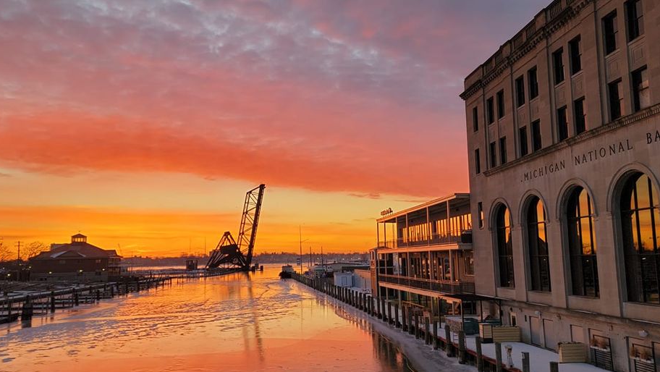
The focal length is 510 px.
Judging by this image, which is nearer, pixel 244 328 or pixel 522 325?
pixel 522 325

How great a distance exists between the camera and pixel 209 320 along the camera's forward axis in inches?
2035

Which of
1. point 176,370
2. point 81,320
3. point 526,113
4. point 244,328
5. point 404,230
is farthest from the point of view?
point 404,230

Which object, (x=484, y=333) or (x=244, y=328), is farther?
(x=244, y=328)

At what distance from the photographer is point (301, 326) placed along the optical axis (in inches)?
1812

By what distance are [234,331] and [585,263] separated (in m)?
27.8

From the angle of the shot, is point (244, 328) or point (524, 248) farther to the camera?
point (244, 328)

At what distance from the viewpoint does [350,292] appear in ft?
230

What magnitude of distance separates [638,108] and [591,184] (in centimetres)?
430

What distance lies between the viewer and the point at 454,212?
49947mm

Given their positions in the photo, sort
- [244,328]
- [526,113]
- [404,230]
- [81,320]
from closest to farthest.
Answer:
[526,113]
[244,328]
[81,320]
[404,230]

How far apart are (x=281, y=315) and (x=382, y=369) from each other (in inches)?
1133

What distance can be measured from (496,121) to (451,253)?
14.5 metres

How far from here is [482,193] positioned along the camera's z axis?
3897 centimetres

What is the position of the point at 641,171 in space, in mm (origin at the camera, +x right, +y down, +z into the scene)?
(13259, -629, 21884)

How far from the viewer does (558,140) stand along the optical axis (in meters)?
29.2

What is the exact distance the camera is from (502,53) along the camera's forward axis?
118ft

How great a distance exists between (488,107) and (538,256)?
42.7 feet

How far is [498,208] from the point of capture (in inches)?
1452

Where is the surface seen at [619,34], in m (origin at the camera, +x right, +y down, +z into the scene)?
(13.42, -7.04, 23.86)

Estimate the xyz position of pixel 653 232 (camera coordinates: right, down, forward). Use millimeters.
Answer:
(13772, 1993, 21923)

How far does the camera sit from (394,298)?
63.8m

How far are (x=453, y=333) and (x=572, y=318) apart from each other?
9806 millimetres
